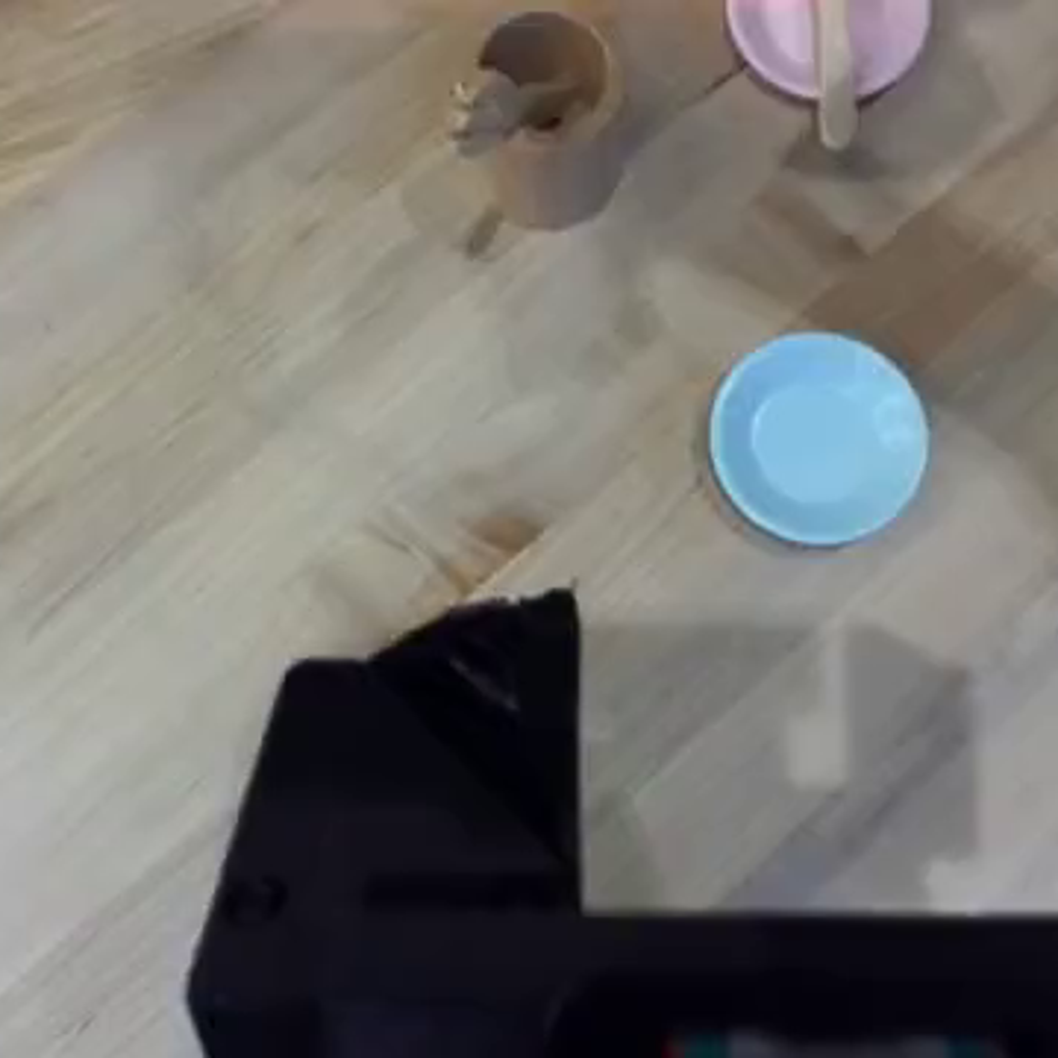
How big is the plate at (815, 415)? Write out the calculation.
Real size ≈ 7.9 cm
Opposite edges: (709, 439), (927, 439)
Apparent size = 927 - 709 = 218 px
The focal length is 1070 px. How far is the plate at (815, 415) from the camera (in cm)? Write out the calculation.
Depth = focal length × real size / apparent size = 1070 × 7.9 / 218 = 38.8 cm
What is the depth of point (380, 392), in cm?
39.8
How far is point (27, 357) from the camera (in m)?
0.40
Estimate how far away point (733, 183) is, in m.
0.42
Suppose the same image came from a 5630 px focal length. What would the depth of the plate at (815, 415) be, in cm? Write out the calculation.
Depth = focal length × real size / apparent size = 5630 × 7.9 / 218 = 204.0 cm
